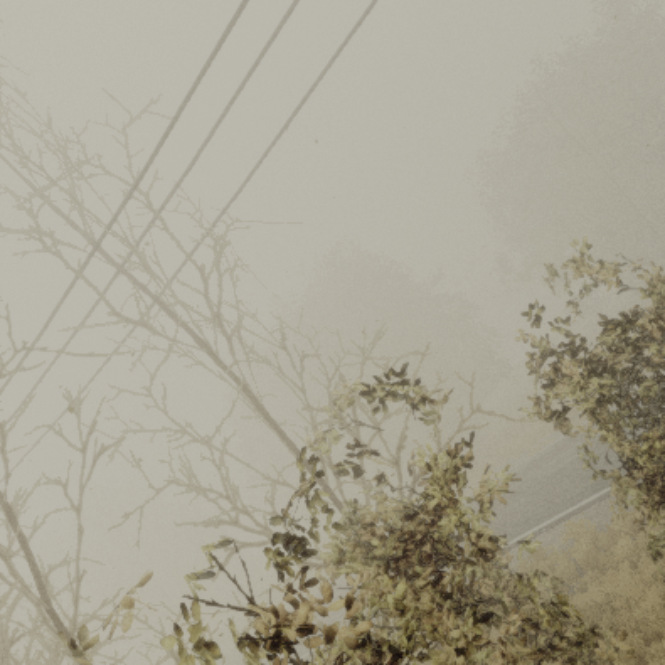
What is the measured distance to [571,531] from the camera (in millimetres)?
12579

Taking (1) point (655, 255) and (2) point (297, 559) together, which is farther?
(1) point (655, 255)

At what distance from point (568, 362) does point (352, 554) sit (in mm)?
3522

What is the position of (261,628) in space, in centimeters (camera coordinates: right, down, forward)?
(-36, 154, 272)

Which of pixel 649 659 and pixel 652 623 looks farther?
pixel 652 623

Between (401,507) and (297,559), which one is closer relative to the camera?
(297,559)

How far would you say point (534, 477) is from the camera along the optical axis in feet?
59.2

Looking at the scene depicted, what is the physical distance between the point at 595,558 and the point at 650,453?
20.1 ft

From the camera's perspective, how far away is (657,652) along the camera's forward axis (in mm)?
7038

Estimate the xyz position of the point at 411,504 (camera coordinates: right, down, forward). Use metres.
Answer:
(0.81, 1.74, 5.22)

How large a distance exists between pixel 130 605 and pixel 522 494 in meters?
16.9

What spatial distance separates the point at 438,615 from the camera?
3.79 m

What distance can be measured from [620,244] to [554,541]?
2665 cm

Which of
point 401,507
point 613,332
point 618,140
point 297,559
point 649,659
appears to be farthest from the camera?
point 618,140

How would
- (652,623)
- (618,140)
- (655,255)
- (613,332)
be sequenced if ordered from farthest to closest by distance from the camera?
(655,255), (618,140), (652,623), (613,332)

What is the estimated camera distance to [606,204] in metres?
25.7

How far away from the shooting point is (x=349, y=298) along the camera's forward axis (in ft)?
112
